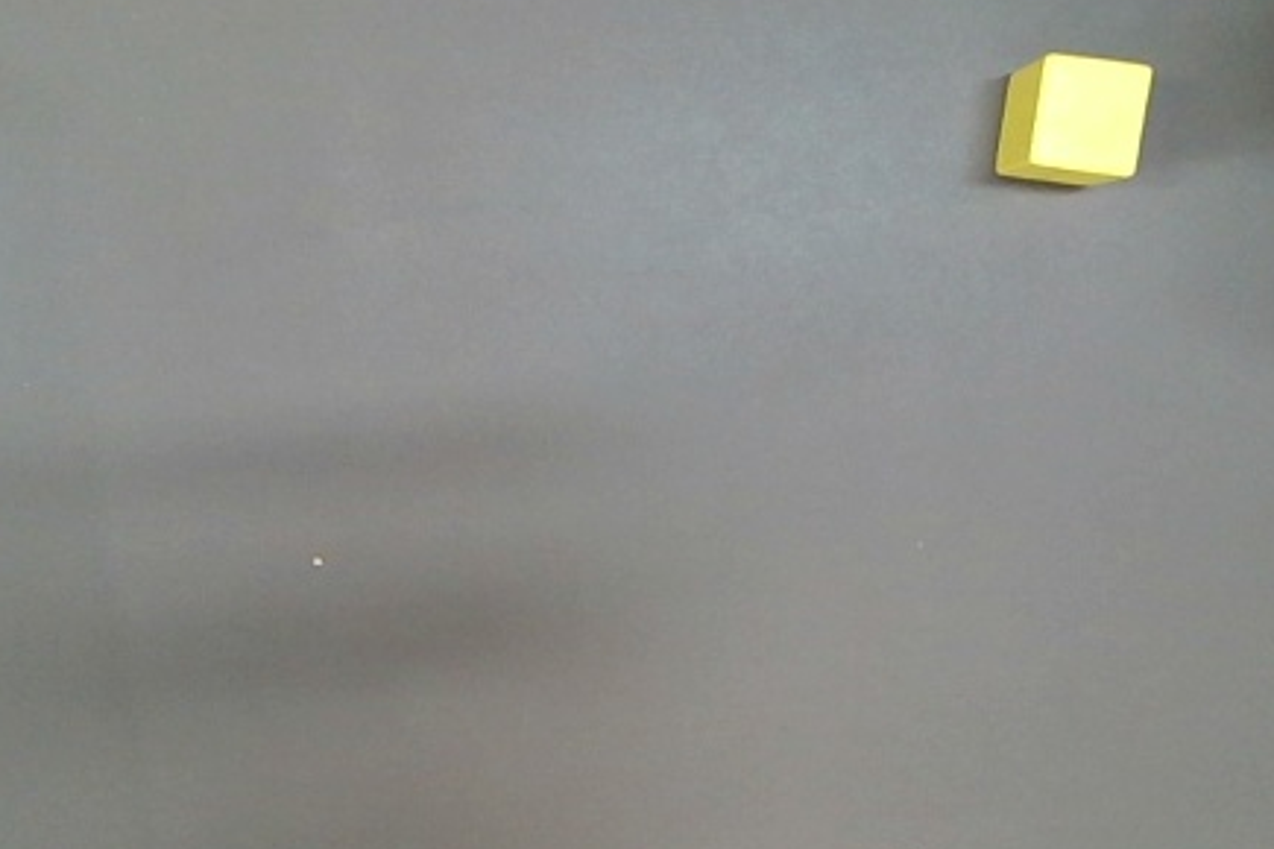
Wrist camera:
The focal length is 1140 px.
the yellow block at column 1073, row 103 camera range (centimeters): 50.3
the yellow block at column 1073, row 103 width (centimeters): 6.0
